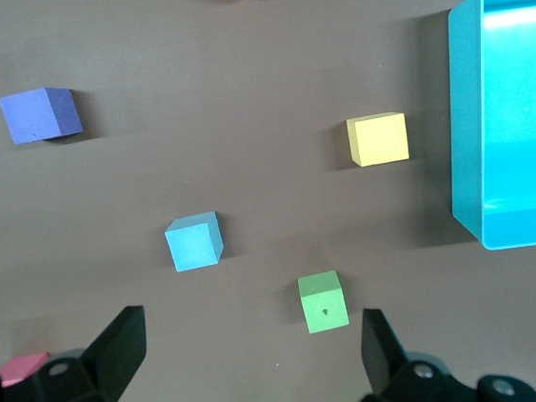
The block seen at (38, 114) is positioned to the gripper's left.
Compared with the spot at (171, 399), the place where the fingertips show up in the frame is higher.
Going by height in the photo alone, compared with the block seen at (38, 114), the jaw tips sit lower.
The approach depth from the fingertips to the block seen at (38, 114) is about 12 in.
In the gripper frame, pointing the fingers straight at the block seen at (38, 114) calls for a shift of 12 in left and 4 in up.
